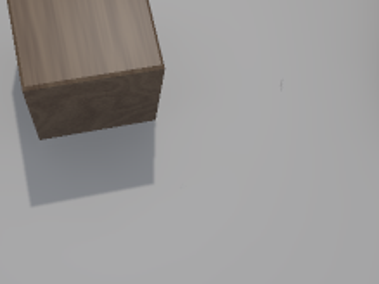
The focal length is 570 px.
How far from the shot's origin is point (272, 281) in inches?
6.93

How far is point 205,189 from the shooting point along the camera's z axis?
0.18 meters

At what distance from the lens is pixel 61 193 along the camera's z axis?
0.18 meters

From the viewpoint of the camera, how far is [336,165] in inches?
7.57

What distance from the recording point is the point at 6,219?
0.565 feet
